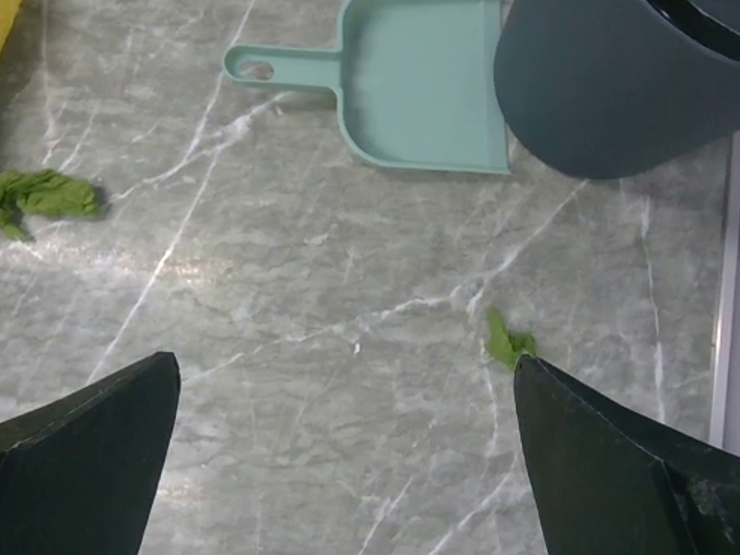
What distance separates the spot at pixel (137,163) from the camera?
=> About 43.8cm.
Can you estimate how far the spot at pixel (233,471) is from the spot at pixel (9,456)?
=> My estimate is 35.7cm.
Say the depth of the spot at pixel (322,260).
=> I'd say 43.4cm.
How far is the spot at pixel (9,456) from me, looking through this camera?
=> 8.0cm.
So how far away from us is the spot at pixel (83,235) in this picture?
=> I'd say 43.1cm.
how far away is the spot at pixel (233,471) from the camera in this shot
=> Approximately 41.6cm.
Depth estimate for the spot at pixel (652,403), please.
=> The camera is 42.9cm from the spot at pixel (652,403).
